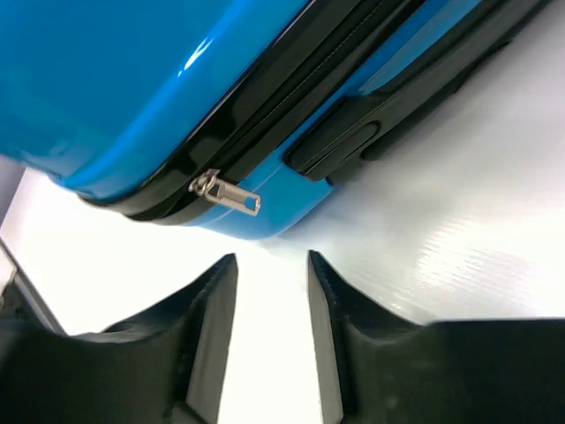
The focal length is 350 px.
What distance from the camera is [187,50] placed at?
118 mm

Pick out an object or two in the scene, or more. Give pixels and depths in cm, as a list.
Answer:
- black side handle [353,141]: 17.0 cm

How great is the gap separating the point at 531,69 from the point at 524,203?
8.4 centimetres

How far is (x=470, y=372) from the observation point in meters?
0.03

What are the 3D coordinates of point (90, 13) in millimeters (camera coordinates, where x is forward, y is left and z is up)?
(102, 55, 59)

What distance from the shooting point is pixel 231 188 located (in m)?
0.17

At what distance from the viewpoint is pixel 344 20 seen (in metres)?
0.13

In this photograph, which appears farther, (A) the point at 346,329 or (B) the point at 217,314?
(B) the point at 217,314

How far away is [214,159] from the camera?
149 mm

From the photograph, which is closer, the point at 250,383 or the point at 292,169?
the point at 292,169

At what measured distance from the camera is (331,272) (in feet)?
0.39

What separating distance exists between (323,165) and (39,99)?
11.8 cm

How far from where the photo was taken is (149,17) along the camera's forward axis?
108 mm

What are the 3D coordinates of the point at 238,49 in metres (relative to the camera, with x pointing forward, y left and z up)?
(0.122, 0.014, 0.058)

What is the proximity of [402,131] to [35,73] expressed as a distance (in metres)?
0.18

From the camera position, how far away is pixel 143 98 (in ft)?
0.41

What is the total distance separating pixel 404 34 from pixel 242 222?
0.13 m

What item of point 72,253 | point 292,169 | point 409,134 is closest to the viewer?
point 292,169
